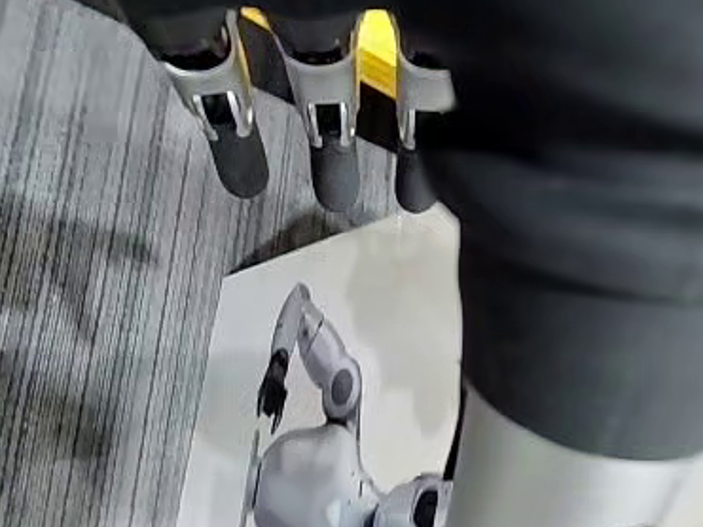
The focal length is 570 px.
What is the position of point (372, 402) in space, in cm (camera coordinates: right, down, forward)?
(1.4, 8.8, 34.7)

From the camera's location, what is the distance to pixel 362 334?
1.242 ft

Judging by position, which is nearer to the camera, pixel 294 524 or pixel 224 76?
pixel 224 76

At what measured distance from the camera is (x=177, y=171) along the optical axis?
0.64 meters

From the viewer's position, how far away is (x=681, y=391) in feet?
0.20

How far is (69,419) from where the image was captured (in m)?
0.54

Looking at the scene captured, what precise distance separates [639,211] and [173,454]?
1.962ft

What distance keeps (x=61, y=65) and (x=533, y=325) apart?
639 mm

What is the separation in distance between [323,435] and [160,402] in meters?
0.26

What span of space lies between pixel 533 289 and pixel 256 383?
457mm

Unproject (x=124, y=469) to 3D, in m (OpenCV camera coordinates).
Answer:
(-0.218, 0.200, 0.548)

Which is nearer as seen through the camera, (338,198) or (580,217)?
(580,217)

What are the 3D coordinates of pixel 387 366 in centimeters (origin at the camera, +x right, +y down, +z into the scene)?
(2.3, 6.4, 34.5)

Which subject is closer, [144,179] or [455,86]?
[455,86]

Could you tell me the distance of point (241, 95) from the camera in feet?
0.48

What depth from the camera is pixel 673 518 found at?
0.594 ft

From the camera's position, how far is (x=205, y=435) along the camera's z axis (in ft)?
1.84

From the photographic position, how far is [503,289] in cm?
6.5

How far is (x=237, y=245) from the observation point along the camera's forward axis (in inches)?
25.91

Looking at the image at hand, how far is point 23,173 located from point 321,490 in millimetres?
407

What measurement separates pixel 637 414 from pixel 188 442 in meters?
0.58

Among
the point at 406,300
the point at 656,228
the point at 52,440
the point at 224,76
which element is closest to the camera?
the point at 656,228

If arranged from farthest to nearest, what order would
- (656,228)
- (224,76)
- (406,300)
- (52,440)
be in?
(52,440) → (406,300) → (224,76) → (656,228)
